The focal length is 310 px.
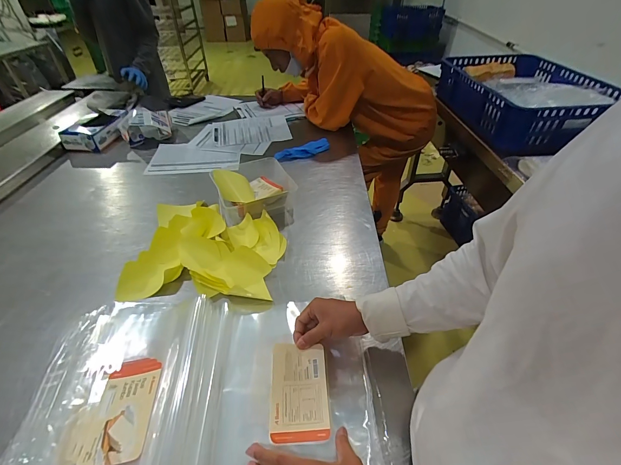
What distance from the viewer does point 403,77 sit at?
1.157m

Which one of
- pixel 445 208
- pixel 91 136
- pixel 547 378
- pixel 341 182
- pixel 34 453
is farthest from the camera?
pixel 445 208

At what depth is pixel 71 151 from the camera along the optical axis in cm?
105.1

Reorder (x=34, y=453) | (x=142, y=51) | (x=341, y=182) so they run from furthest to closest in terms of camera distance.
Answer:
(x=142, y=51) > (x=341, y=182) > (x=34, y=453)

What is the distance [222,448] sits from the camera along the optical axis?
41.4 centimetres

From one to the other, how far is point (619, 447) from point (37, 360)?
2.368ft

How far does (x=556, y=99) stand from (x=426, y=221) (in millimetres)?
1207

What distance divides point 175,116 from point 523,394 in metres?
1.422

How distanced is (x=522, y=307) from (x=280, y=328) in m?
0.403

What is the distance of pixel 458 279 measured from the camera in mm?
405

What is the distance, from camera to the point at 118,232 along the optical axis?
0.780 m

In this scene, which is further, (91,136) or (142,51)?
(142,51)

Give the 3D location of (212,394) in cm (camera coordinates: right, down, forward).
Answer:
(-14.7, 24.4, 46.2)

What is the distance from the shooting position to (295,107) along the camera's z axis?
4.326ft

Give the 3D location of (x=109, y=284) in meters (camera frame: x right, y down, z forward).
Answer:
(-0.408, 0.106, 0.623)

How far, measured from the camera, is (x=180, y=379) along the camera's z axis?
0.466 metres

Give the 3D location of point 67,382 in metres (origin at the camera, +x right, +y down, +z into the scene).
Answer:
(-0.366, 0.226, 0.464)

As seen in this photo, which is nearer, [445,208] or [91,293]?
[91,293]

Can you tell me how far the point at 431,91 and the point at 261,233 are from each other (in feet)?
3.222

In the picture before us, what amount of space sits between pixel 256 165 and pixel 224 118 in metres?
0.515

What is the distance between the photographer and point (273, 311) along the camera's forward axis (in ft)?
1.890

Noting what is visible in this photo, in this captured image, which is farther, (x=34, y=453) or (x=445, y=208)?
(x=445, y=208)

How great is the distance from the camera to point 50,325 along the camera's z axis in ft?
1.821
